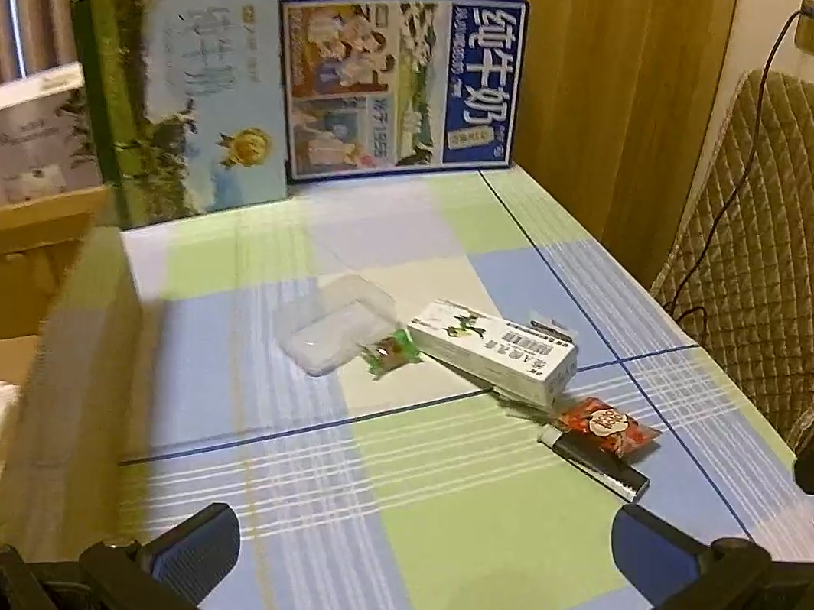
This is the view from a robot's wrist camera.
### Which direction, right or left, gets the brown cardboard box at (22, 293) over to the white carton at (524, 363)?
Right

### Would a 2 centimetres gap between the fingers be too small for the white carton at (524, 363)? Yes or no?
Yes

